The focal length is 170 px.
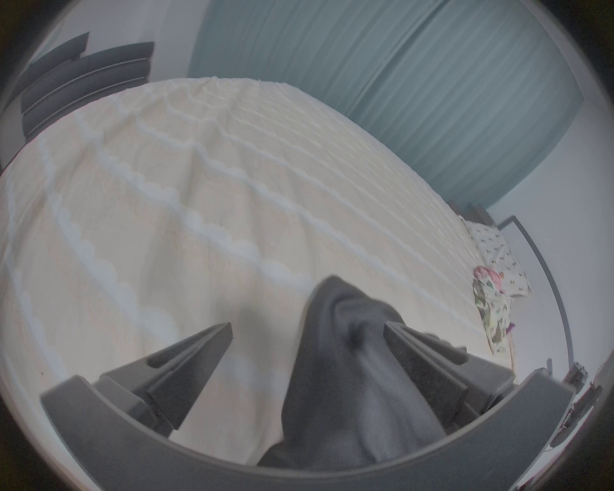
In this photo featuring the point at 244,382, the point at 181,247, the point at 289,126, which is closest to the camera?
the point at 244,382

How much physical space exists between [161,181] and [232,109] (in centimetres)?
25.0

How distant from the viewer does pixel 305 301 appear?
0.129 metres

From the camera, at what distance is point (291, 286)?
13.1cm

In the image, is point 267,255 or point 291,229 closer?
point 267,255

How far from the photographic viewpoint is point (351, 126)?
70.5 centimetres

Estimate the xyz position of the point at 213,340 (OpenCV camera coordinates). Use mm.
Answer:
(-47, 48, 70)

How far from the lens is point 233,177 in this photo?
0.161m

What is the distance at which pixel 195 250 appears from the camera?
10.7 centimetres

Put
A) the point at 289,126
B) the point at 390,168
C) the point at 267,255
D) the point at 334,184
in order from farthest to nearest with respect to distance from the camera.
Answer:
the point at 390,168
the point at 289,126
the point at 334,184
the point at 267,255

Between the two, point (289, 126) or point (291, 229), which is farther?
point (289, 126)

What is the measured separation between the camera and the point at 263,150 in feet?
0.713

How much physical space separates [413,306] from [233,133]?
0.357 meters

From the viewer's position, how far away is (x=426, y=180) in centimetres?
123.7

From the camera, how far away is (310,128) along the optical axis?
14.90 inches

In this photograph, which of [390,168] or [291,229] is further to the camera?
[390,168]

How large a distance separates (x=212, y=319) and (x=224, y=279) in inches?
1.13

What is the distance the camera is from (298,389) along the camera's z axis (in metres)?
0.090

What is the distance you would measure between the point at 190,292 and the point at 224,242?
0.148ft

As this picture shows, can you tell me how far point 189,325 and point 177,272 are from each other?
0.118 ft

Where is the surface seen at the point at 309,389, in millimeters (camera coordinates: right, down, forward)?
(2, 97, 90)

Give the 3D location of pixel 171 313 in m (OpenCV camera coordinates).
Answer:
(-0.083, 0.042, 0.080)

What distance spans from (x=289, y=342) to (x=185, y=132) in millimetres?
265
